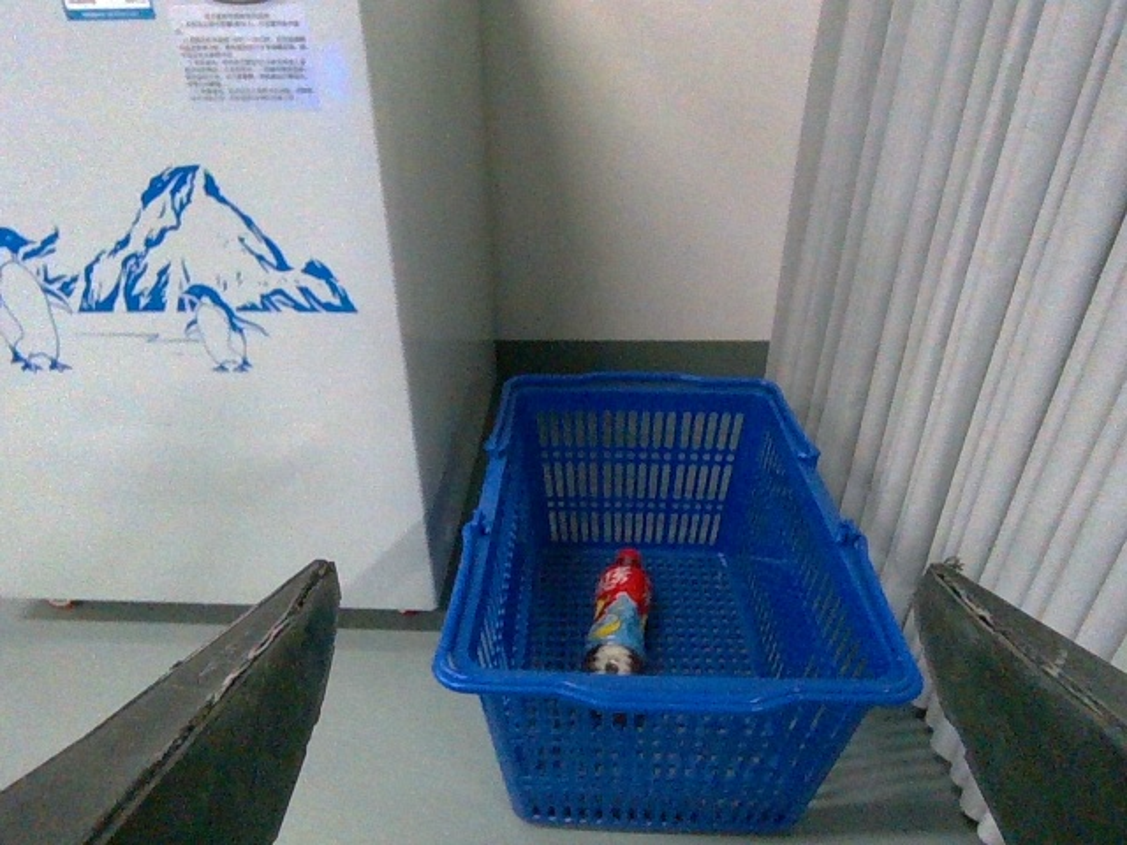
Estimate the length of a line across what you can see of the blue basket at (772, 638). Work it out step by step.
Actual size ≈ 32.6 cm
Edge pixels: (452, 595), (888, 611)
Apparent size = √((888 − 452)² + (611 − 595)²) = 436 px
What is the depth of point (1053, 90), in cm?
44.0
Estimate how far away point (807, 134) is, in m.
0.861
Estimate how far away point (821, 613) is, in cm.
61.0
